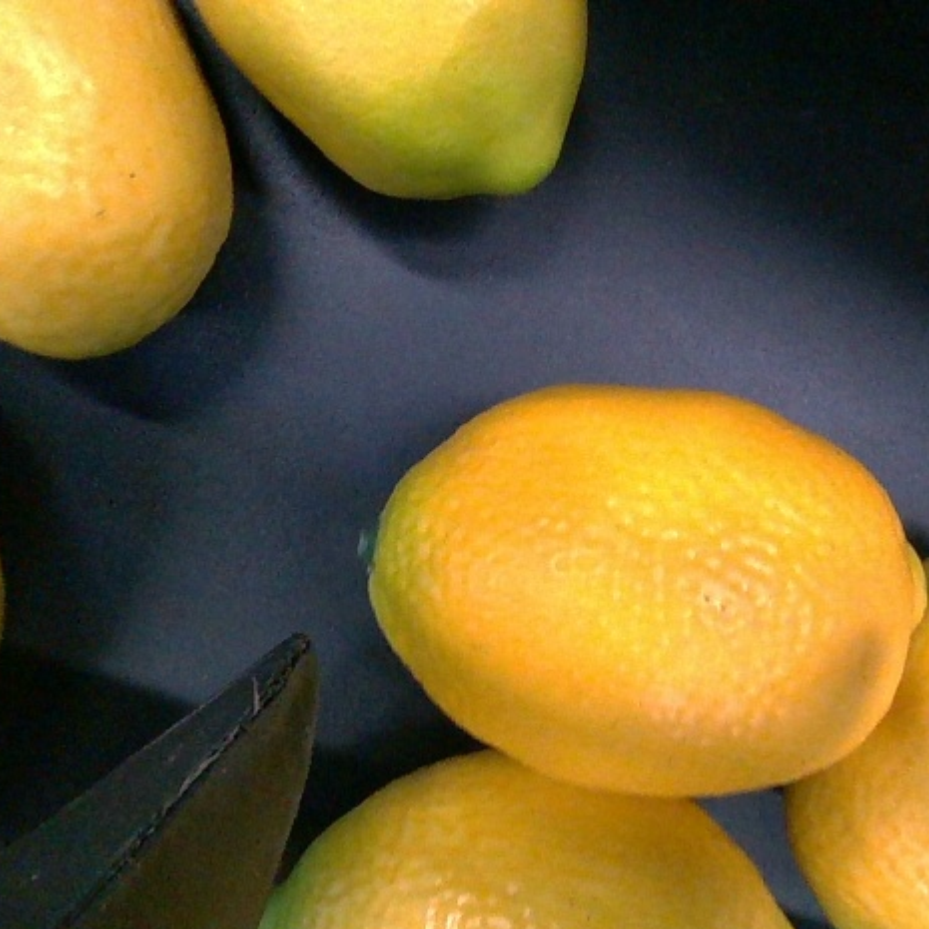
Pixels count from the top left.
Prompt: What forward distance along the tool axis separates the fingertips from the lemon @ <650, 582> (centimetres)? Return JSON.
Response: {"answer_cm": 0.9}

